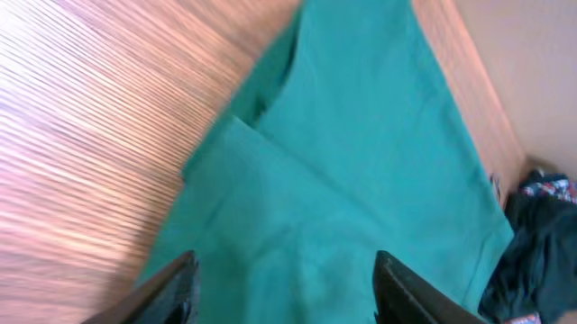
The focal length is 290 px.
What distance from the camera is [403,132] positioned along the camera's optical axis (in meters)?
0.301

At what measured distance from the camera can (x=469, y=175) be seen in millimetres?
404

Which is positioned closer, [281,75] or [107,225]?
[107,225]

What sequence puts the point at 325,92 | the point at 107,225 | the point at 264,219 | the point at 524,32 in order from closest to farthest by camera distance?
the point at 107,225
the point at 264,219
the point at 325,92
the point at 524,32

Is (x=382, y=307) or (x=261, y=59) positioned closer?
(x=382, y=307)

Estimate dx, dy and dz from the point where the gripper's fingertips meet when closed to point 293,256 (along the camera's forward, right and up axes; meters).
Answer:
(0.125, 0.004, -0.037)

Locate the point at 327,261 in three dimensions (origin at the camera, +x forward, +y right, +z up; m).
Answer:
(0.243, 0.032, -0.082)

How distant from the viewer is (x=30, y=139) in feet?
0.413

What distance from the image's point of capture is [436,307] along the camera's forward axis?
6.0 centimetres

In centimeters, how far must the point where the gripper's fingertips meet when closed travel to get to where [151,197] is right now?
9.7

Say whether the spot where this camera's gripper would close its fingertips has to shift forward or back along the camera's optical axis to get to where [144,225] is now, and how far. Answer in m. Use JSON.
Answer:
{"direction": "forward", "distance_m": 0.061}

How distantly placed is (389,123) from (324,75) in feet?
0.314

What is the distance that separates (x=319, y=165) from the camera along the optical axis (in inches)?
9.09

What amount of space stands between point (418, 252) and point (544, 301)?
340 millimetres

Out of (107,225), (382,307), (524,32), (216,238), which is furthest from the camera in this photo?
(524,32)

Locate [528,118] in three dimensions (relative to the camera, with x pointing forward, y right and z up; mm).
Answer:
(466, 385, 72)

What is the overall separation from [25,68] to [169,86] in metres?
0.060

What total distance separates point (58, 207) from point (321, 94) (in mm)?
178

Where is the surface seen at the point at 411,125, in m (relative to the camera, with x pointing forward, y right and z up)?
(0.309, 0.129, 0.040)

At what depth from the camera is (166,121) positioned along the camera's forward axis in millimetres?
160

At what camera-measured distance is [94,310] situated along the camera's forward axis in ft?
0.472

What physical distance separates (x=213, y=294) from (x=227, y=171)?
7.9 cm

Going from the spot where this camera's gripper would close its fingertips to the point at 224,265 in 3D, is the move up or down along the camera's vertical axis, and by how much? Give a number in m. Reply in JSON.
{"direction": "down", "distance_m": 0.032}

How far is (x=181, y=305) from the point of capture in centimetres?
8.1

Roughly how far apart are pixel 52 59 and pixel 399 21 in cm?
27.9

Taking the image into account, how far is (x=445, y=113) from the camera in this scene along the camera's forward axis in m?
0.350

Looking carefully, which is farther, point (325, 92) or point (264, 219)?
point (325, 92)
